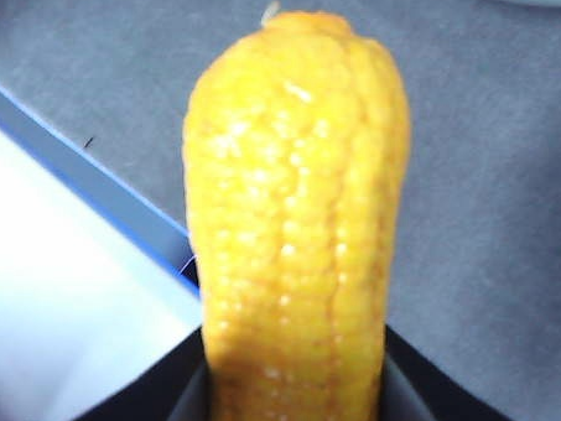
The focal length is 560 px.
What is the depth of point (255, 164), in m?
0.088
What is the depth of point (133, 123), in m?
0.364
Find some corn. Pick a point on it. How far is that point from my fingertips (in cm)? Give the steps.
Where the fingertips would meet: pixel (305, 358), depth ≈ 12.3 cm
Corn: pixel (297, 240), depth ≈ 9.1 cm
Ahead = object depth - fingertip depth = 9.1 - 12.3 = -3.2 cm
Right of the fingertips ≈ -0.1 cm
Down from the fingertips ≈ -2.7 cm
Total distance = √(ahead² + right² + down²) = √((-3.2)² + (-0.1)² + (-2.7)²) = 4.2 cm
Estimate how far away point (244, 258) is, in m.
0.092
